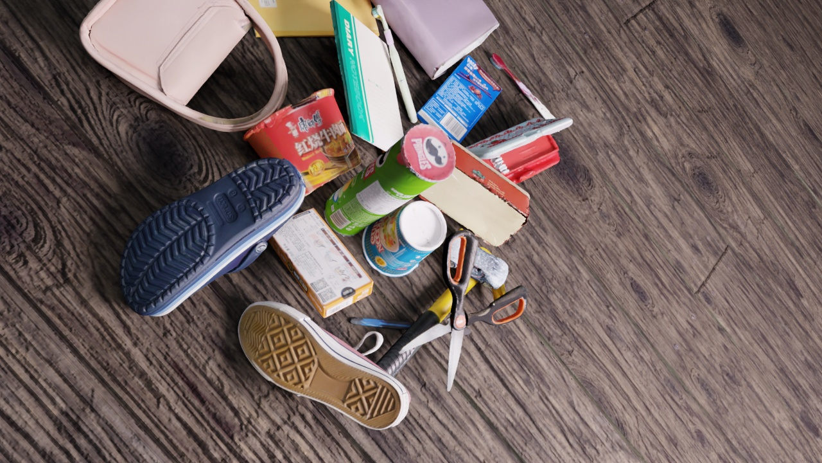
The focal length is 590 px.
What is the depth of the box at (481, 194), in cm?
90.1
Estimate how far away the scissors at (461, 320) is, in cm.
81.8
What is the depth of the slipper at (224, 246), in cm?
72.8
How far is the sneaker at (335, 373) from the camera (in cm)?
74.1
